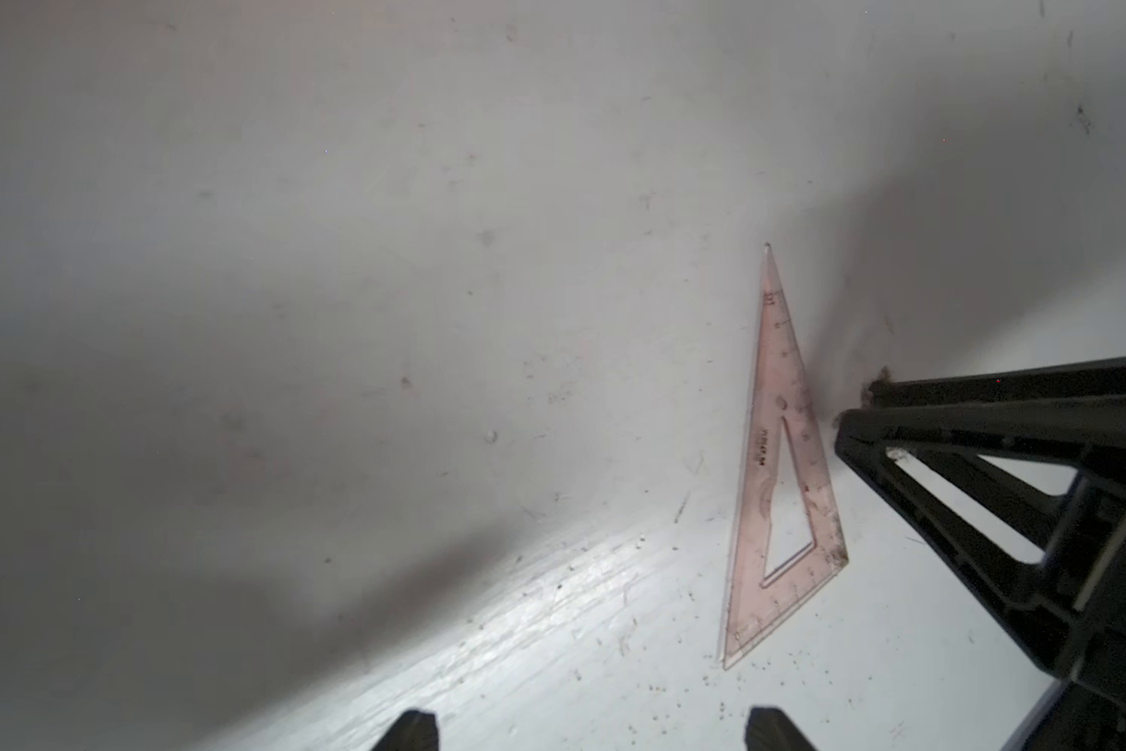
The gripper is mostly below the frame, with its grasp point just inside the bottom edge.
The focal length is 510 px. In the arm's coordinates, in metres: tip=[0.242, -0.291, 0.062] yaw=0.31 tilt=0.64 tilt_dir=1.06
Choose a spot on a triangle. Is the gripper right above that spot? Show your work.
Triangle: pixel (779, 392)
Spot straight below the gripper: (508, 631)
Error right in the image ≈ 0.100 m
Error up in the image ≈ 0.063 m
Image right, in the arm's axes = (cos(yaw), sin(yaw)) = (cos(0.31), sin(0.31)) = (0.952, 0.305)
Image up, in the arm's axes = (-sin(yaw), cos(yaw)) = (-0.305, 0.952)
Move = error right * image right + error up * image up = 0.100 * (0.952, 0.305) + 0.063 * (-0.305, 0.952) = (0.076, 0.090) m
Target = tip + move = (0.242, -0.291) + (0.076, 0.090) = (0.318, -0.201) m
Distance to move = sqrt(0.076^2 + 0.090^2) = 0.118 m
Lined up (within 0.02 m)? 0.118 >= 0.02, so no
